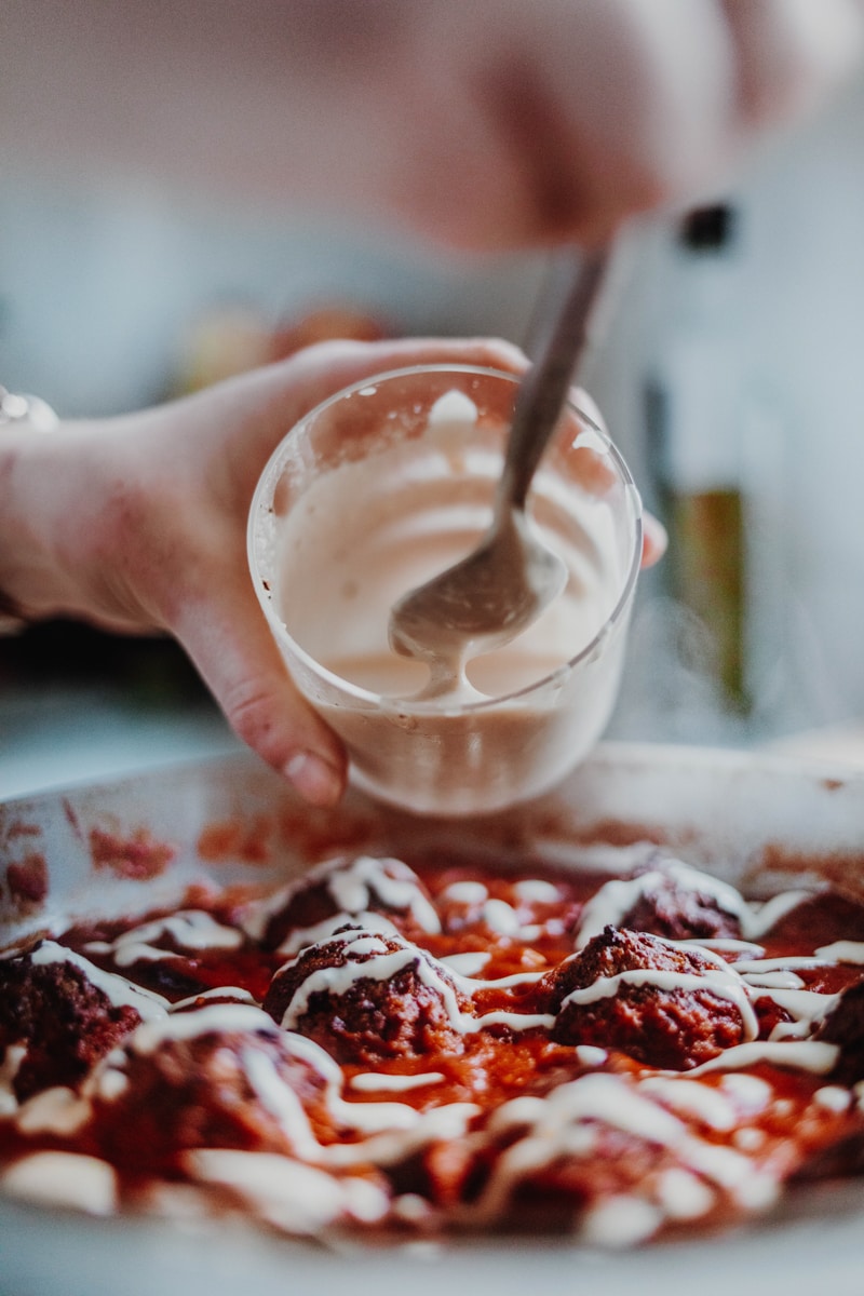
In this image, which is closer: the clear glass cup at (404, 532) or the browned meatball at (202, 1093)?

the browned meatball

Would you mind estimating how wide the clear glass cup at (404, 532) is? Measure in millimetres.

approximately 94 mm

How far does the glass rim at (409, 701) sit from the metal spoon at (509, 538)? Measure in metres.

approximately 0.044 m

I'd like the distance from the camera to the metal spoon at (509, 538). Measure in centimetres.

approximately 37.4 cm

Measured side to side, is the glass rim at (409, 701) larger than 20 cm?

no

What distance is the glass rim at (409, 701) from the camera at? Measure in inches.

approximately 15.2 in

